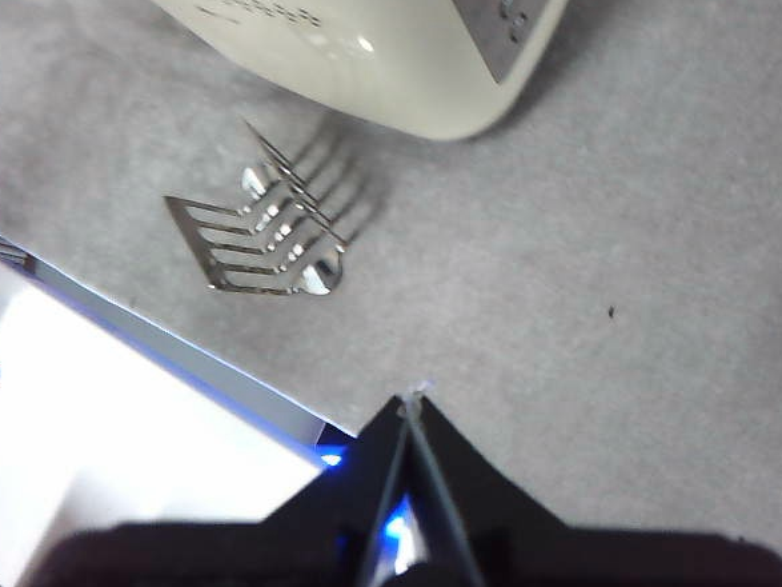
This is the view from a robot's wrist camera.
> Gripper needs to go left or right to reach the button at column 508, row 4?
right
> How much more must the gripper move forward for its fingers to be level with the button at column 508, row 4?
0.202 meters
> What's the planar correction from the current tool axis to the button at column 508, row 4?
right by 0.044 meters, then up by 0.096 meters
